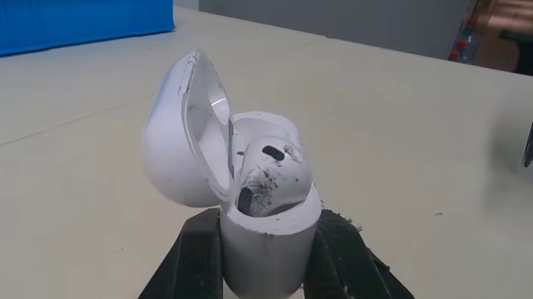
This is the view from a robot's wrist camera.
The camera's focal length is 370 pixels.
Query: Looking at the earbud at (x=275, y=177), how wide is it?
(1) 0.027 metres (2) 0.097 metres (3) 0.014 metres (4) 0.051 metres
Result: 3
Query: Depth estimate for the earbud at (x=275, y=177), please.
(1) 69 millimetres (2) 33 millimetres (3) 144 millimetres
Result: 1
